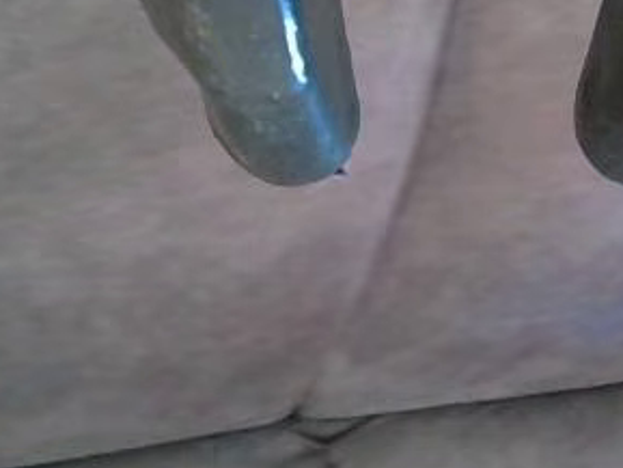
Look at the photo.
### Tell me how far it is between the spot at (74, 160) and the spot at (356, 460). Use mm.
482 mm

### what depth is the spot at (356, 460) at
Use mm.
827 mm

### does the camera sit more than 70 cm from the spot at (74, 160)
no

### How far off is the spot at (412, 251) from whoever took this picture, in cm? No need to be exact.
59 cm

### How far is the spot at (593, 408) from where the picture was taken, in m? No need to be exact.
0.85 m

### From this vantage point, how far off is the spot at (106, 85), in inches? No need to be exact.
17 in

